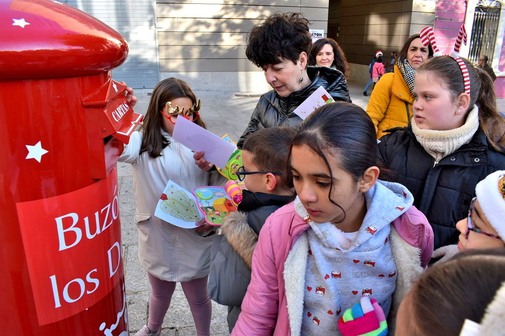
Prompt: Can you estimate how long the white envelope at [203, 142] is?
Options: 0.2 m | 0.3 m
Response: 0.2 m

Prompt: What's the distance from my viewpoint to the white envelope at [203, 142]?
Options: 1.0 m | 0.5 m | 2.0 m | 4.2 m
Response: 2.0 m

